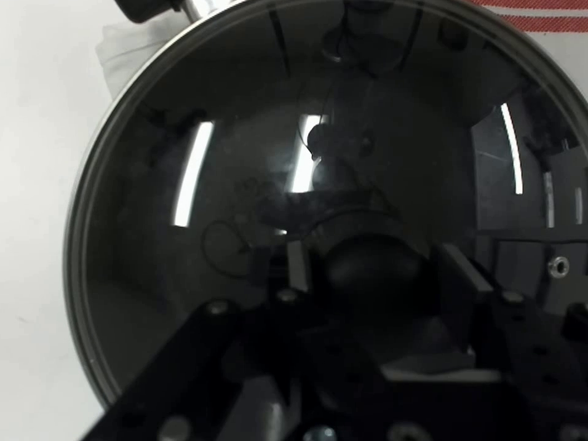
Straight-line distance, the black knob near (374, 260) to pixel (480, 128): 100 millimetres.
From the viewpoint of this photo, pixel (9, 294) is 306 millimetres away.
The camera sees pixel (565, 21) at a depth of 301 millimetres.
The camera depth at the black knob near (374, 260) is 156 millimetres.
The distance from the camera to pixel (288, 197) is 212 millimetres.
The estimated depth of pixel (194, 320) from the camera is 112 millimetres.
